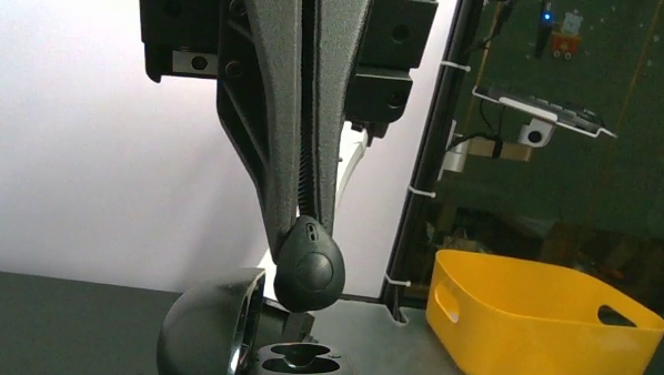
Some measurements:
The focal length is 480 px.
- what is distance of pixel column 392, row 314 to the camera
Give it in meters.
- 0.814 meters
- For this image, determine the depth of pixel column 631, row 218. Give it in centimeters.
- 314.7 centimeters
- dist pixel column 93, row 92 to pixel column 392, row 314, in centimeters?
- 57.3 centimeters
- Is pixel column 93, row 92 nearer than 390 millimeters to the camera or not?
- nope
